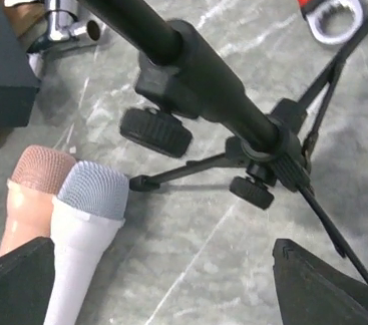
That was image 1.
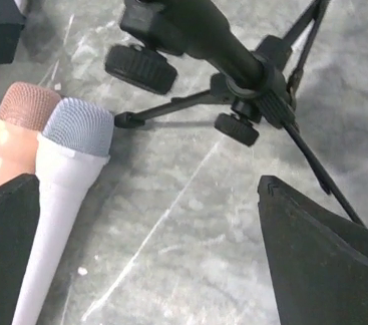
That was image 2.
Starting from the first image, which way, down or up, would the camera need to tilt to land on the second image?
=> Down.
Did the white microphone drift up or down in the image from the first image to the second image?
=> Up.
